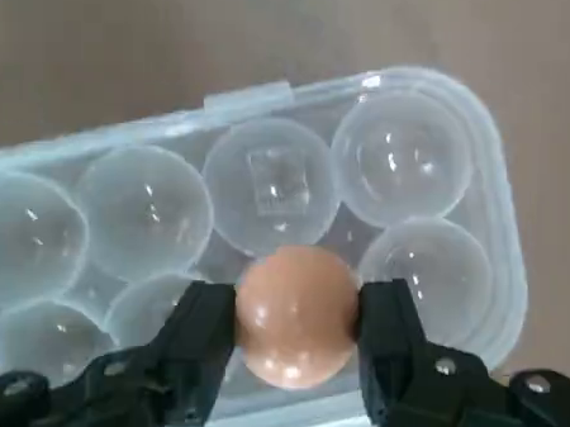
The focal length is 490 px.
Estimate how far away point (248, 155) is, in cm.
18.2
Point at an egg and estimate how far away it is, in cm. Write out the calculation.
Location: (295, 328)
Opposite edges: (297, 246), (297, 388)
Apparent size = 388 - 246 = 142 px
Physical size ~ 3.6 cm
Depth = focal length * physical size / apparent size = 490 * 3.6 / 142 = 12.4 cm
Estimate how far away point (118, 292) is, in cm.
18.1
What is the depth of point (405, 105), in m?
0.176
